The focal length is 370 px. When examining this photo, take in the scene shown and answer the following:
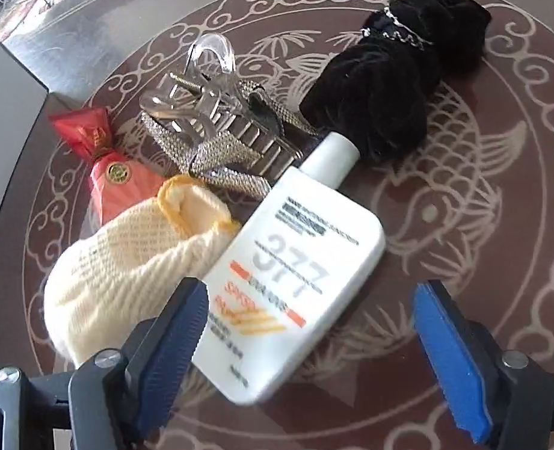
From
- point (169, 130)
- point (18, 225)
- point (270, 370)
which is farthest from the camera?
point (18, 225)

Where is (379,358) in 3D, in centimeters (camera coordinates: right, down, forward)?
(3.6, 4.9, 12.5)

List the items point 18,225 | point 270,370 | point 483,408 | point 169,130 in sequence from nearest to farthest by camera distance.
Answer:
point 483,408
point 270,370
point 169,130
point 18,225

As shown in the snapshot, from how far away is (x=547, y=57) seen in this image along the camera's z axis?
13.8 centimetres

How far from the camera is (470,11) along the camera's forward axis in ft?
0.398

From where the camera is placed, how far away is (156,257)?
5.35 inches

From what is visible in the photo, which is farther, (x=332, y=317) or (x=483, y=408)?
(x=332, y=317)

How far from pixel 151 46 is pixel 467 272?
263mm

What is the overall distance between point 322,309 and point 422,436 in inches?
2.38

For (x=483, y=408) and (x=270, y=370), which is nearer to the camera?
(x=483, y=408)

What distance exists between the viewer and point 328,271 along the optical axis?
0.126 meters

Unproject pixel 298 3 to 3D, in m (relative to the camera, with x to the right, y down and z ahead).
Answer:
(0.012, -0.144, 0.212)

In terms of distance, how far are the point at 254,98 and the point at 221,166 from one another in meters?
0.031

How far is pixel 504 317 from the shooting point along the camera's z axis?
0.370ft

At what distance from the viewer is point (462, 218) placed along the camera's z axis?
131 mm

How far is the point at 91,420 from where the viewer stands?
2.33 inches

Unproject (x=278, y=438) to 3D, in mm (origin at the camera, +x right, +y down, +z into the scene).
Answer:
(-1, 83, 126)

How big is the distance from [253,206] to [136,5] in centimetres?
27.6

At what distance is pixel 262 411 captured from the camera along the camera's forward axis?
13.2 cm

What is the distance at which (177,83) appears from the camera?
146 mm

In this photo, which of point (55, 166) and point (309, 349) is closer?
point (309, 349)

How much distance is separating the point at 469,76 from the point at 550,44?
0.188ft

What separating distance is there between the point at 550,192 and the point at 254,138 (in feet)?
0.406
